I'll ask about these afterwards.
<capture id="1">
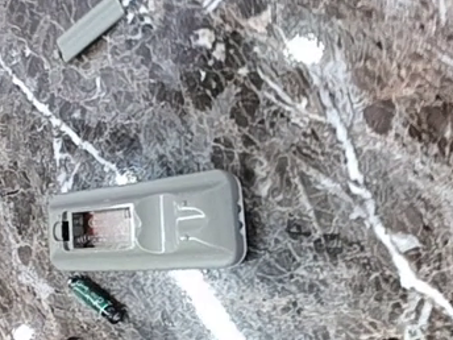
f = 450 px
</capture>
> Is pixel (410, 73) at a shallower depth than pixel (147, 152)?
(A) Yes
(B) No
(A)
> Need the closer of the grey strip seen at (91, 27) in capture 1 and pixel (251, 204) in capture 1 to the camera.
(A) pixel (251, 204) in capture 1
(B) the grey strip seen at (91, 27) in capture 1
(A)
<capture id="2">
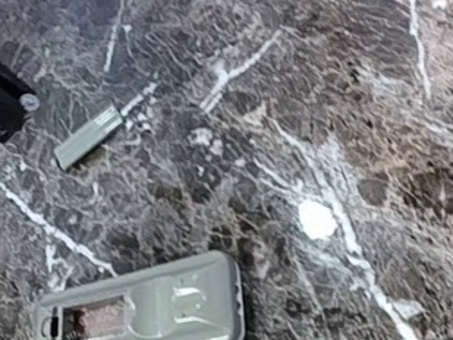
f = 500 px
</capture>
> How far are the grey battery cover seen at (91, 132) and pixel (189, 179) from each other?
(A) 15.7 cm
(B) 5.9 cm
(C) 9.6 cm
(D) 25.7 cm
(C)
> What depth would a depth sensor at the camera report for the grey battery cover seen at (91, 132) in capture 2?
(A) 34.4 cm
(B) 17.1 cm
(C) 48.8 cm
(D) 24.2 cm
(A)
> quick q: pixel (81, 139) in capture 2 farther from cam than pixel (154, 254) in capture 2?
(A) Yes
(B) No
(A)
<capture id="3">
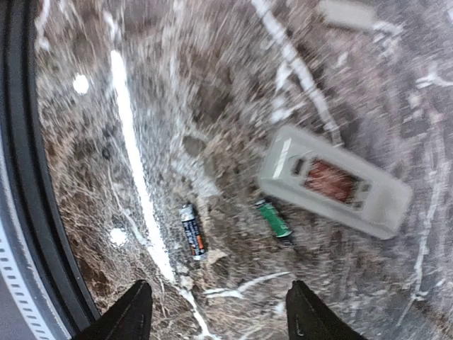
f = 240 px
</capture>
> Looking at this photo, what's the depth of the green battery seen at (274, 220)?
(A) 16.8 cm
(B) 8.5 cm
(A)
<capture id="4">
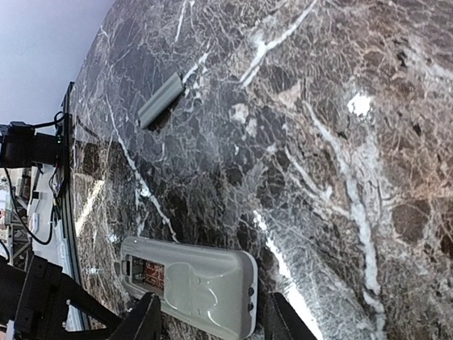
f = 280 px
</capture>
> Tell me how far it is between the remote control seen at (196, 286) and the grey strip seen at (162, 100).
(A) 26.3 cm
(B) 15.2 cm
(B)
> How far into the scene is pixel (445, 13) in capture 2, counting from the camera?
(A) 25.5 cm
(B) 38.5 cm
(A)
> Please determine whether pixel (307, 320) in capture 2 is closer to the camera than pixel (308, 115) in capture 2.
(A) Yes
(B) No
(A)
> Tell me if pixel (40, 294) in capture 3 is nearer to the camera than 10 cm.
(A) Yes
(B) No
(B)
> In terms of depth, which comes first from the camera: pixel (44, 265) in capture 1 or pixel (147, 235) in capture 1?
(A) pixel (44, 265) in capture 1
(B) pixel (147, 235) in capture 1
(B)
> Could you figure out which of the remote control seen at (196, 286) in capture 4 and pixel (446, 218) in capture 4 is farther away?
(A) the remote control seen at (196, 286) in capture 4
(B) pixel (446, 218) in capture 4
(A)
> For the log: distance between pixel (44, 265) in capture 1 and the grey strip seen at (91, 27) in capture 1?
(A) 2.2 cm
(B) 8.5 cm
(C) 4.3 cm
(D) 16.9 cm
(D)
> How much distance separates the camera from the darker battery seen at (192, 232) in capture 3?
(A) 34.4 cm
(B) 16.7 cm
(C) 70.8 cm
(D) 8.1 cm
(B)
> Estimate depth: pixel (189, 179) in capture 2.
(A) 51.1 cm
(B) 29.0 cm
(B)
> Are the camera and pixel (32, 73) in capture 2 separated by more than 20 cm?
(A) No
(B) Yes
(B)
